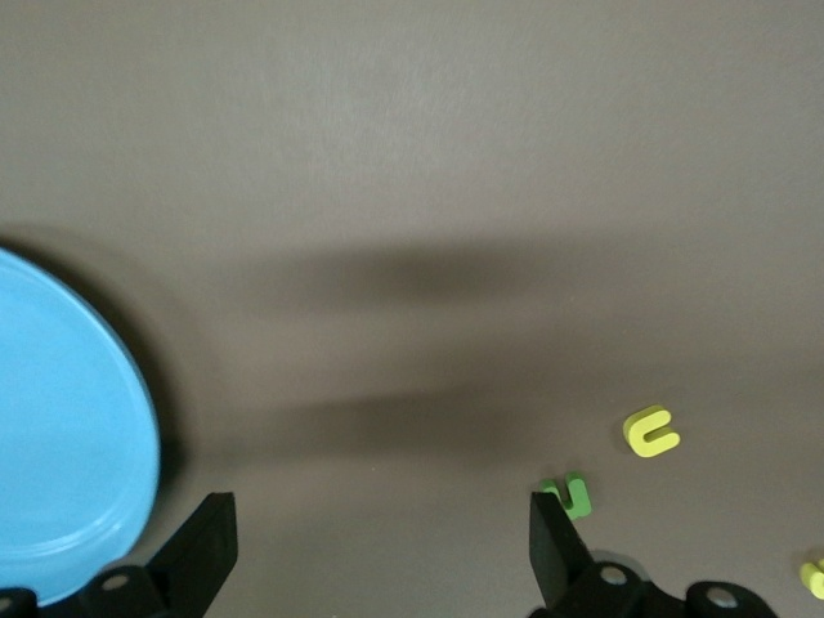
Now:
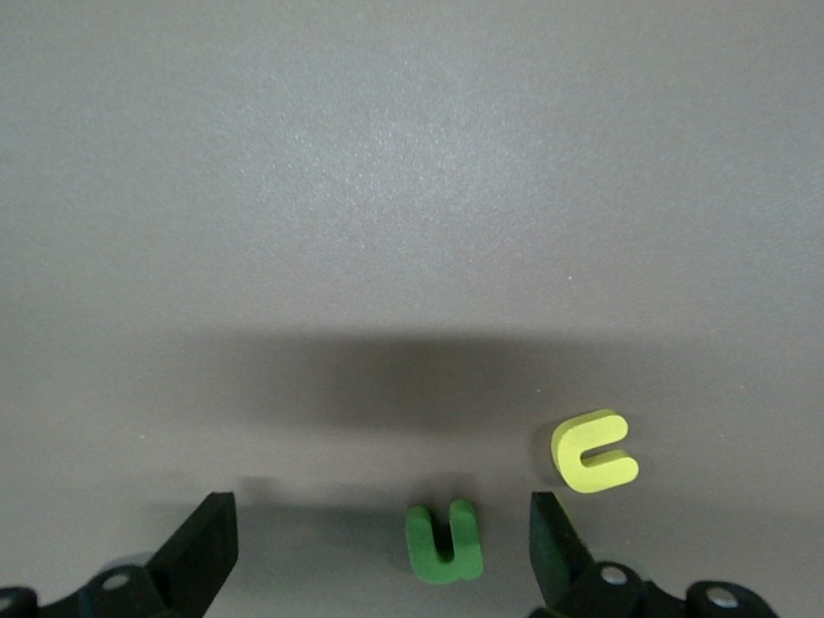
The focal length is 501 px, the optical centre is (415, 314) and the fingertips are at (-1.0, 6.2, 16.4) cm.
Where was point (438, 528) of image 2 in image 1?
[561, 490]
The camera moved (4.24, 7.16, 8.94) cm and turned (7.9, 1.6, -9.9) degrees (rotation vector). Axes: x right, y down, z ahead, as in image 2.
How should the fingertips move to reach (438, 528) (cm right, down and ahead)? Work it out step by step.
In image 1: (561, 490)
Lens distortion: small
Without the rotation = (561, 490) rotated by (-7.9, -1.6, 9.9) degrees = (515, 593)
Parallax in x = 515 - 438 = 77 px
Pixels from centre = 515 - 415 = 100 px
Depth = (focal length * move right - pixels from centre * move ahead) / parallax = (501 * 4.24 - 100 * 8.94) / 77 = (2124.24 - 894) / 77 = 1230.24 / 77 = 16.0 cm
Right of the camera = (x - centre x) * depth / focal length = (438 - 415) * 16.0 / 501 = 0.7 cm
Down from the camera = (y - centre y) * depth / focal length = (528 - 314) * 16.0 / 501 = 6.8 cm
From the fingertips = (right, down, depth) - fingertips = (0.7, 6.8, 16.0) - (-1.0, 6.2, 16.4) = (1.7, 0.6, -0.4) cm
Would the fingertips close on that exact spot? yes
